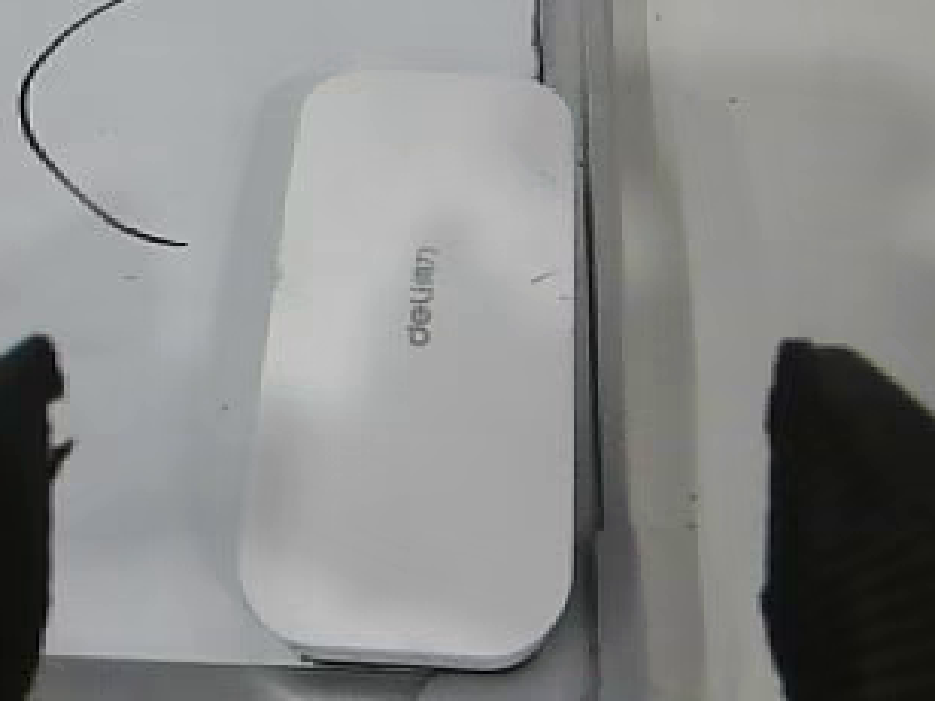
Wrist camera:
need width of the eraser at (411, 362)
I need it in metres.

0.060

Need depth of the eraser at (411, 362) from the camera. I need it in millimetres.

288

